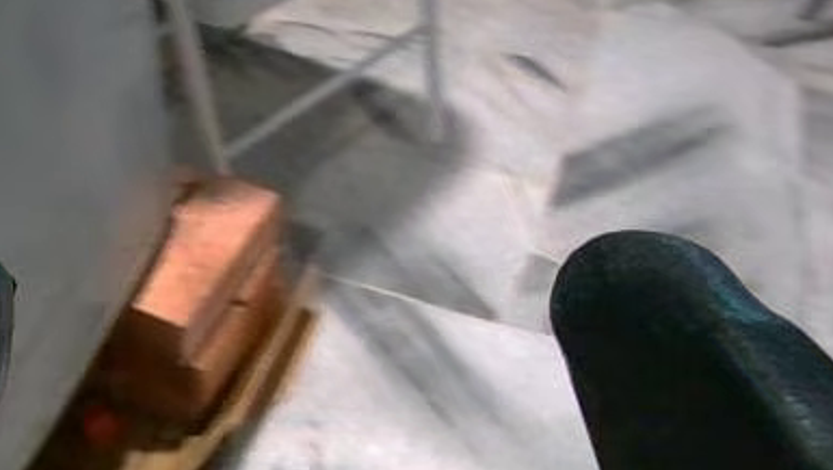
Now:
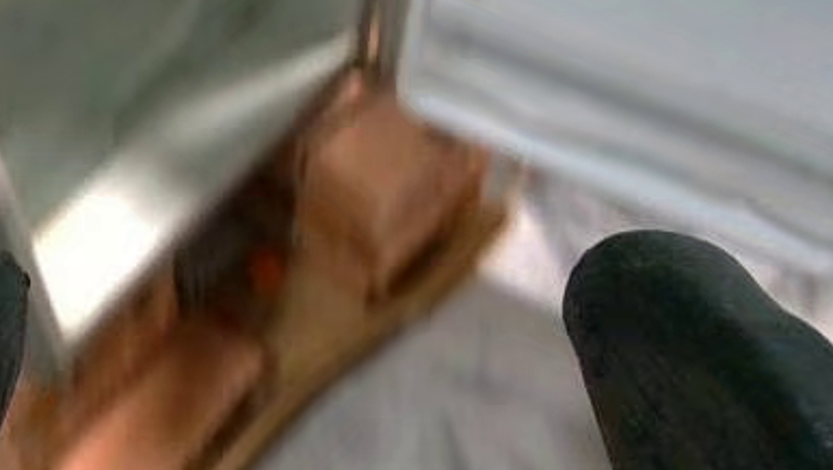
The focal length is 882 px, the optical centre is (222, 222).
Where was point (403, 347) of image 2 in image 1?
[241, 457]
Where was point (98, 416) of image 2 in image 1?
out of view
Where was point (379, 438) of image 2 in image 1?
out of view
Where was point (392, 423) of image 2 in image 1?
out of view
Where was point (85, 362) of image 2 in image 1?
out of view
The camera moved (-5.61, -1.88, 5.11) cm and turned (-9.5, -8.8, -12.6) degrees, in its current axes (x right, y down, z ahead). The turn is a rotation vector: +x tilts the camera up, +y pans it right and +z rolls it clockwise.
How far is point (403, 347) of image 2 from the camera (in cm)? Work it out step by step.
Match in image 1: (241, 457)
Lens distortion: small
With the camera's turn undone = (241, 457) rotated by (9.5, 8.8, 12.6) degrees = (339, 321)
Parallax in x = 339 - 403 = -64 px
Pixels from centre = 339 - 222 = 117 px
Depth = (focal length · move right - pixels from centre · move ahead) / parallax = (882 · (-5.61) - 117 · 5.11) / (-64) = (-4948.02 - 597.87) / (-64) = -5545.89 / (-64) = 86.7 cm
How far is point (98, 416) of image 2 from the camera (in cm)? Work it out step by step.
Match in image 1: out of view, so can't triangulate
Depth ≈ 78.1 cm
